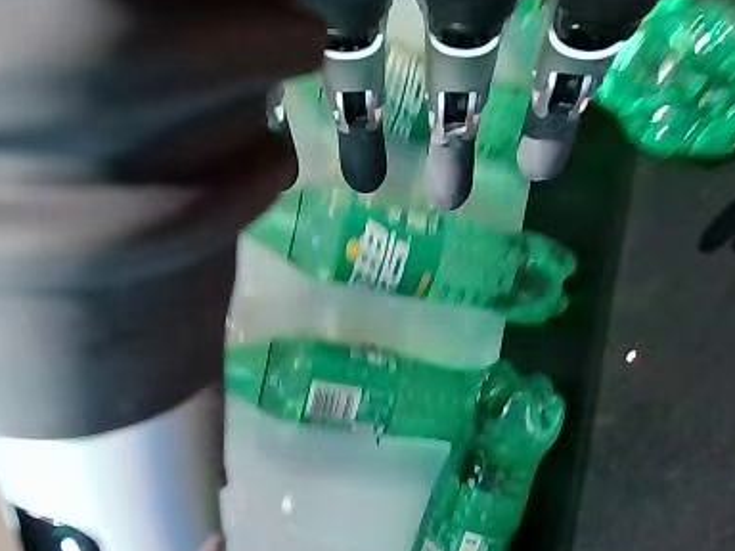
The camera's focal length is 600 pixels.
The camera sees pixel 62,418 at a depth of 0.06m.
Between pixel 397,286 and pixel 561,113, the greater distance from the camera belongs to pixel 397,286.
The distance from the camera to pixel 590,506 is 0.32m.
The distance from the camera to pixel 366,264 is 0.34m.
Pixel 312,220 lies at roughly 0.33m from the camera.
